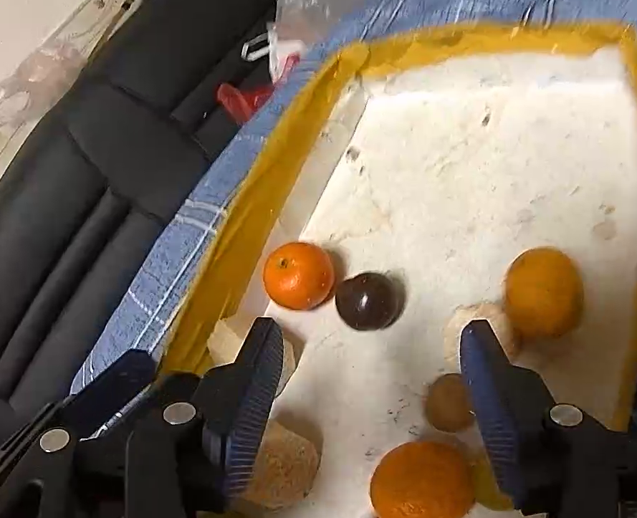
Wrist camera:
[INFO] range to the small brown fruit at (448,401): 0.142 metres.
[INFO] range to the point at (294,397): 0.203 metres.
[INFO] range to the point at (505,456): 0.073 metres.
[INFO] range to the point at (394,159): 0.244 metres.
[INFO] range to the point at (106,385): 0.180 metres.
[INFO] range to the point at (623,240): 0.145 metres.
